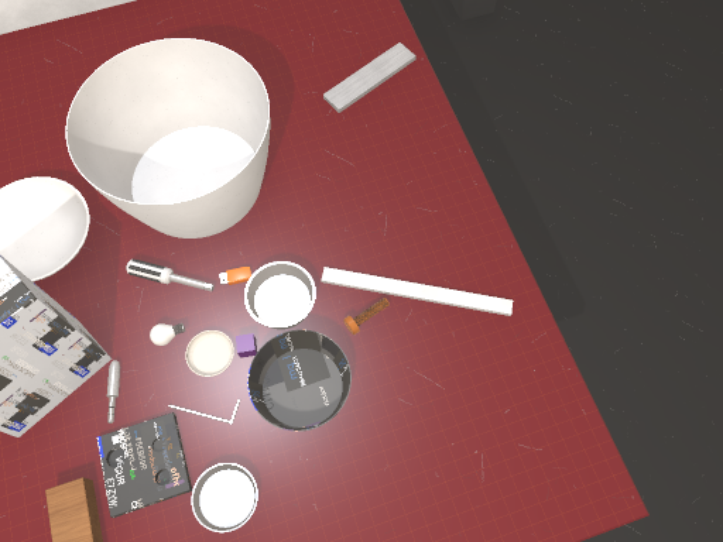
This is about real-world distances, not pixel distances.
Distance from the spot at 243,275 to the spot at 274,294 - 4.5cm
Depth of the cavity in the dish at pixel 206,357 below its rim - 0.8cm
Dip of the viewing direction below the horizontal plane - 66°
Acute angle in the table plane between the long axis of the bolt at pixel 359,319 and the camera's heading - 56°
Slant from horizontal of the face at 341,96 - 1°
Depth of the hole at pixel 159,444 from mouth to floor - 0.5cm
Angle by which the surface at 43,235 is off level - 0°
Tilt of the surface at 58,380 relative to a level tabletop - 90°
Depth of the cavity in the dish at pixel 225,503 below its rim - 1.3cm
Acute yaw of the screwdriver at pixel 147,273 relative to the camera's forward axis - 73°
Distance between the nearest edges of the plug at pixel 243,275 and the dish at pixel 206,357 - 6.1cm
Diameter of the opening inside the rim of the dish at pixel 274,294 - 7.8cm
